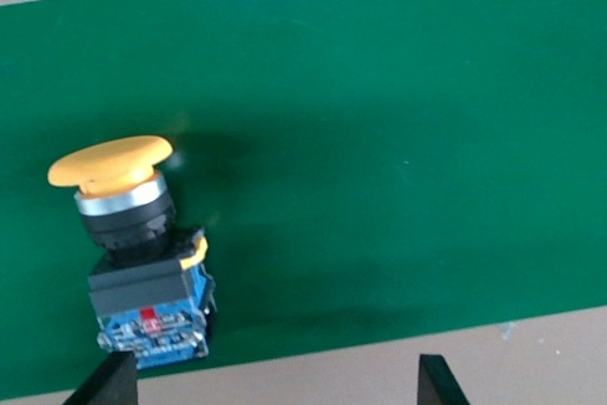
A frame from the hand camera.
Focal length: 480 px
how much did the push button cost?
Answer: Can't tell from a photo
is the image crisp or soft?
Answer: Soft, a bit blurry
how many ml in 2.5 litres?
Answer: 2.5 litres is 2500 ml.
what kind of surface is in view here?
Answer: It's a smooth green surface with a beige-grey strip along the bottom edge.
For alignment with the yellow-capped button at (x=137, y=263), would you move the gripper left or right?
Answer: That's left.
